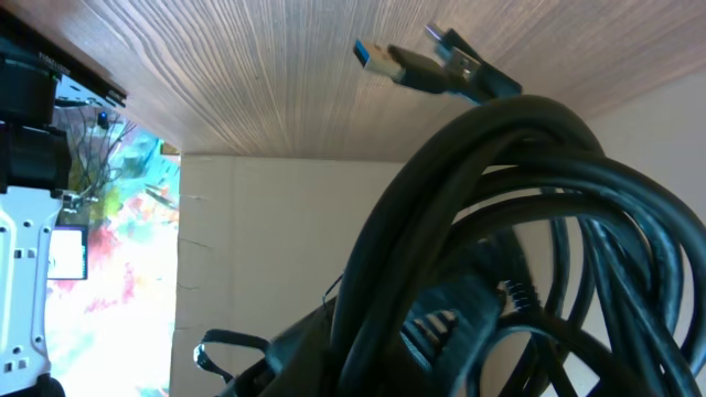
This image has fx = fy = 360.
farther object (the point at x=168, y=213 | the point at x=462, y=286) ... the point at x=168, y=213
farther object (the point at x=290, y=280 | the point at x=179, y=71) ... the point at x=290, y=280
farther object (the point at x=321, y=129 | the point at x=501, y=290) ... the point at x=321, y=129
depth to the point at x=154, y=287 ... 87.2 inches
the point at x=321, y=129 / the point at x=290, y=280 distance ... 16.4 inches
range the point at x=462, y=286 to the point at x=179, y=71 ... 18.2 inches
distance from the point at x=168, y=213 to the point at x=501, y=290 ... 98.2 inches
